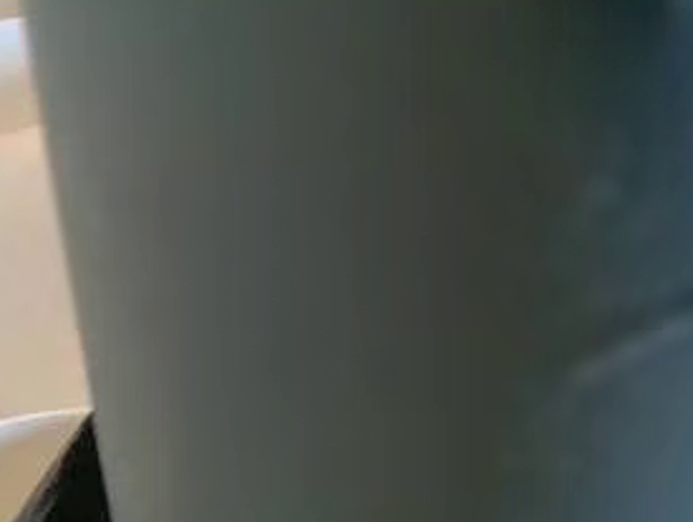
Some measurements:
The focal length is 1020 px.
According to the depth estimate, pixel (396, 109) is 44 mm from the camera.
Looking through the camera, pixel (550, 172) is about 44 mm away.
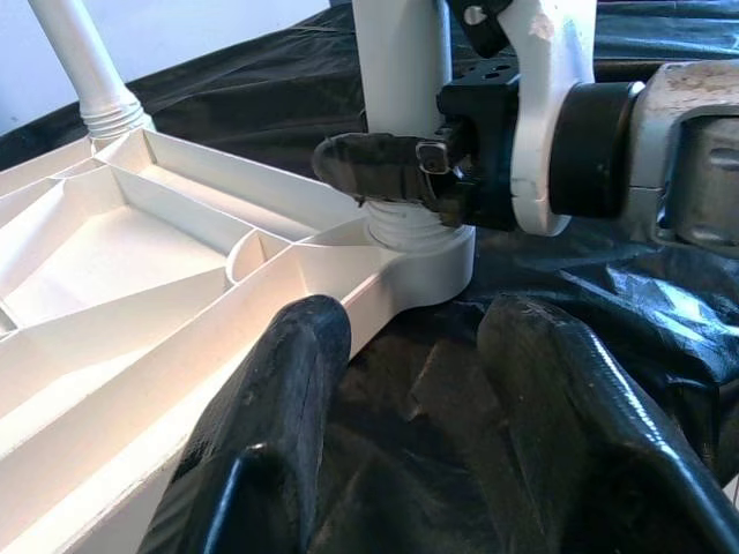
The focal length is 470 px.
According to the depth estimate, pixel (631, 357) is 208 mm from the camera.
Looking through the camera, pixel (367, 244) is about 227 mm away.
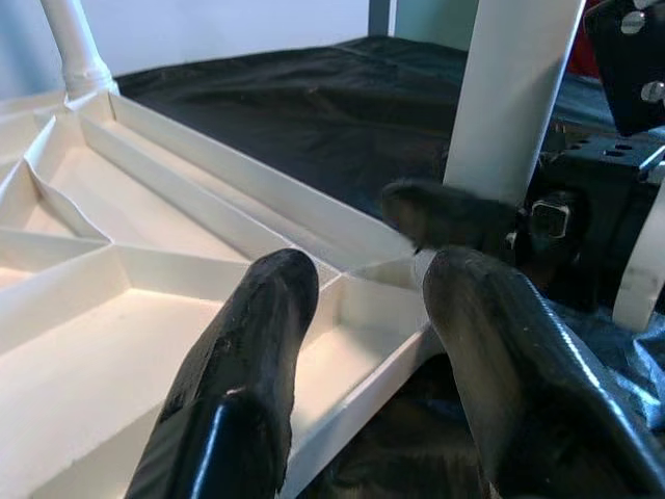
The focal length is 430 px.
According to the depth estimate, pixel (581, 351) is 63 mm from the camera.
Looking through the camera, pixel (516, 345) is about 63 mm away.
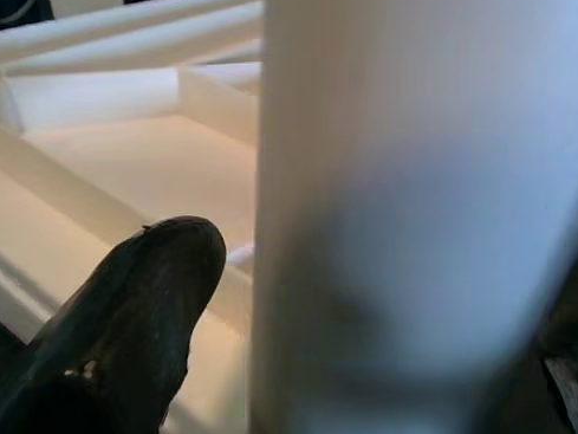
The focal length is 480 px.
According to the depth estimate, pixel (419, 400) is 73 mm from the camera.
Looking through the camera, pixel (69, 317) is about 65 mm away.
